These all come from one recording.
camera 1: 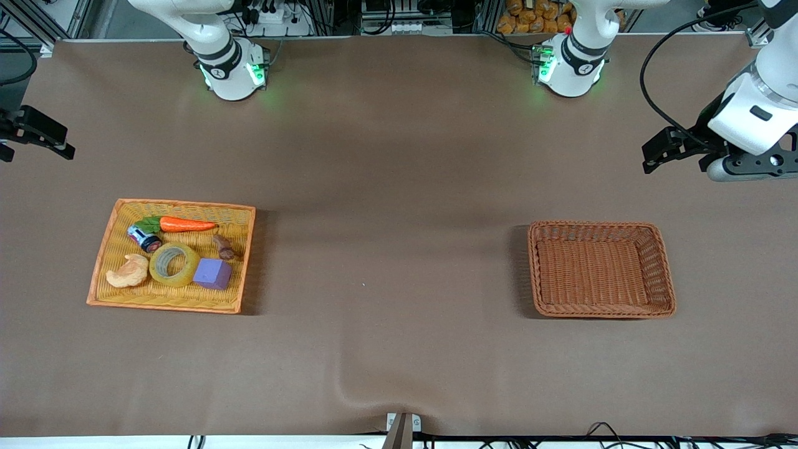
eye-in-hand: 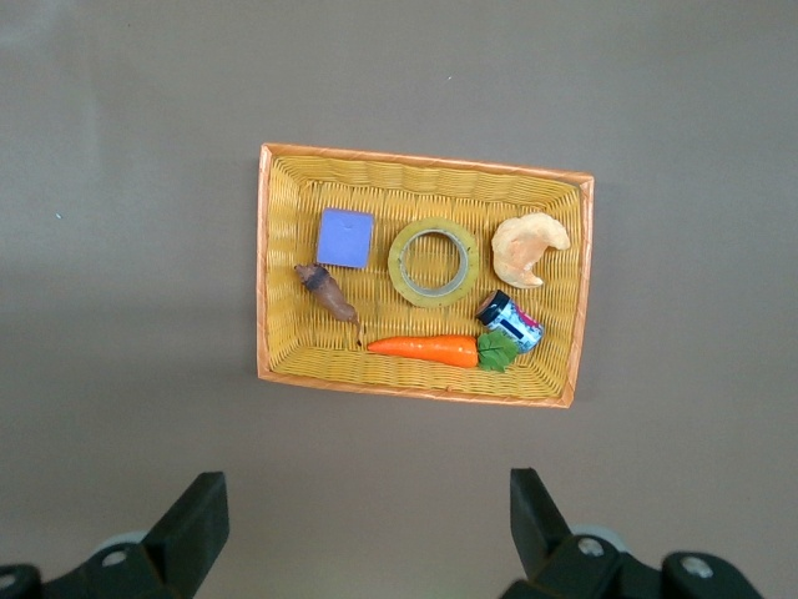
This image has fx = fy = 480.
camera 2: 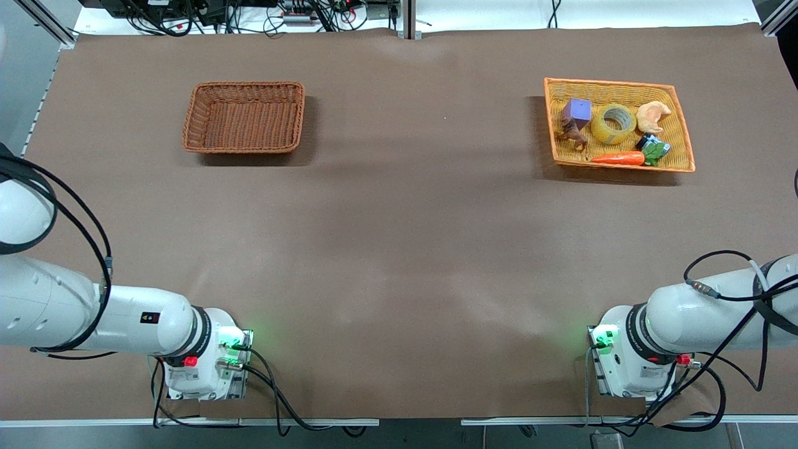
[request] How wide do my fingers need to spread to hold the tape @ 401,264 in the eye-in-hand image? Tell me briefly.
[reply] 0.113 meters, roughly.
